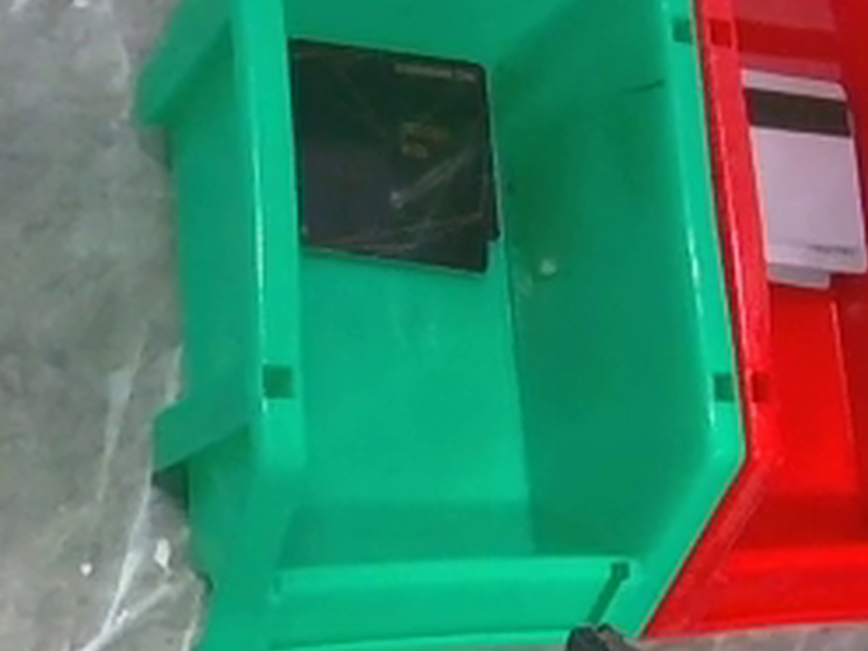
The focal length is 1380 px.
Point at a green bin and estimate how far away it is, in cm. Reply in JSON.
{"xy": [421, 456], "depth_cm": 37.5}
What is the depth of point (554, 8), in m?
0.36
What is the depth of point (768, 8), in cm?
37.6
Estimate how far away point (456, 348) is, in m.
0.38
